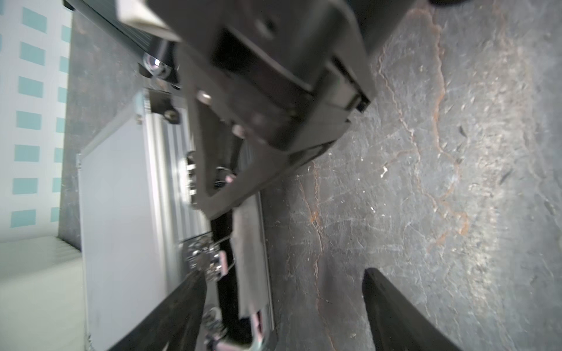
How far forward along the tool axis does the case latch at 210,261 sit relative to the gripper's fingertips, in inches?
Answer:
Around 1.0 in to go.
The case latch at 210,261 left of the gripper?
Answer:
Yes
